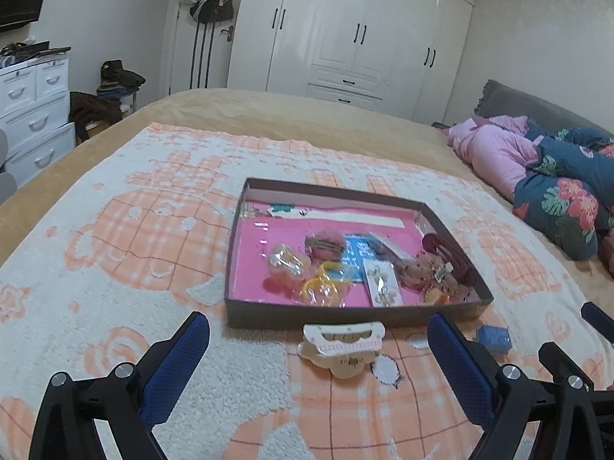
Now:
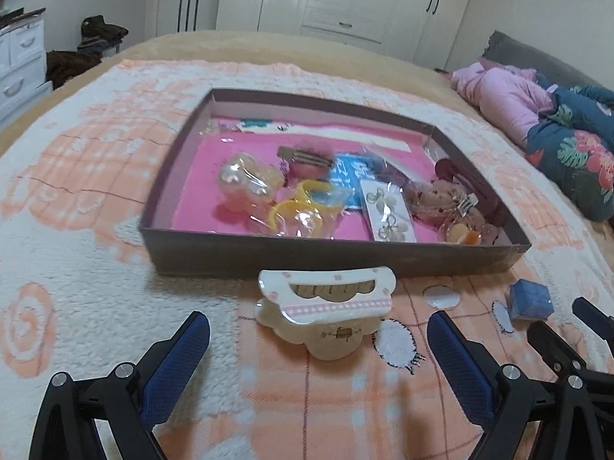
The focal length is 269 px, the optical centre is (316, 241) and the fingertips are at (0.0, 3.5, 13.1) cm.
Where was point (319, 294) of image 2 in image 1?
[337, 338]
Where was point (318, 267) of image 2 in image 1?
[336, 322]
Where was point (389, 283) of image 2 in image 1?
[381, 332]
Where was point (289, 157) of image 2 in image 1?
[312, 245]
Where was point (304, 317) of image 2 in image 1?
[330, 351]
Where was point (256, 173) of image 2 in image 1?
[293, 260]
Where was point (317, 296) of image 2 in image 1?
[336, 340]
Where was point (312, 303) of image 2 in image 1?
[334, 344]
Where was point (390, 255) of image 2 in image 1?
[383, 314]
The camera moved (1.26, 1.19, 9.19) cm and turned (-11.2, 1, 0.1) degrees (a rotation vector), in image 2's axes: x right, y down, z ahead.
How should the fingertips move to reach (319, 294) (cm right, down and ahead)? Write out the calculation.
Same point in image 1: (337, 338)
Lens distortion: too large to triangulate
Depth ~ 12.7 cm
Right of the camera = (x - centre x) * depth / focal length = (319 - 316) * 12.7 / 269 = 0.1 cm
Down from the camera = (y - centre y) * depth / focal length = (294 - 241) * 12.7 / 269 = 2.5 cm
Offset = (right, down, depth) - fingertips = (0.1, 2.5, 12.7) - (0.0, 3.5, 13.1) = (0.1, -1.0, -0.4) cm
Is that point where the fingertips would close? maybe
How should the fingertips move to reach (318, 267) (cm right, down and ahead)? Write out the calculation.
Same point in image 1: (336, 322)
Lens distortion: small
Without the rotation = (336, 322) rotated by (11.2, -1, -0.1) degrees = (331, 267)
Disparity in x = 331 - 318 = 13 px
Pixels from centre = 331 - 316 = 15 px
Depth = (focal length * move right - pixels from centre * move ahead) / disparity = (269 * 1.26 - 15 * 9.19) / 13 = (338.94 - 137.85) / 13 = 201.09 / 13 = 15.5 cm
Right of the camera = (x - centre x) * depth / focal length = (318 - 316) * 15.5 / 269 = 0.1 cm
Down from the camera = (y - centre y) * depth / focal length = (267 - 241) * 15.5 / 269 = 1.5 cm
Offset = (right, down, depth) - fingertips = (0.1, 1.5, 15.5) - (0.0, 3.5, 13.1) = (0.1, -2.0, 2.4) cm
Is that point where the fingertips would close? no
